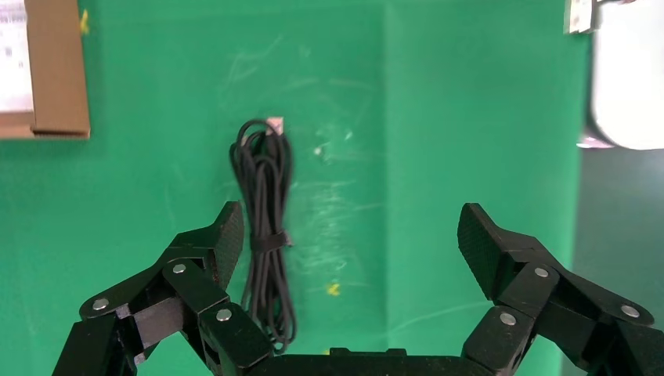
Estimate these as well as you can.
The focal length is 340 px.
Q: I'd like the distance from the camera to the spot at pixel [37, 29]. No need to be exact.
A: 24 cm
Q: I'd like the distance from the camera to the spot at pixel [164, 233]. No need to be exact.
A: 28 cm
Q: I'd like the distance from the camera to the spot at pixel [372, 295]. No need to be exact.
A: 28 cm
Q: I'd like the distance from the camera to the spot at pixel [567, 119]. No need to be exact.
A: 25 cm
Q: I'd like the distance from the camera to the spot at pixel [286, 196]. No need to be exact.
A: 26 cm
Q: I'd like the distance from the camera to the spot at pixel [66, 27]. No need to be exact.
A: 25 cm
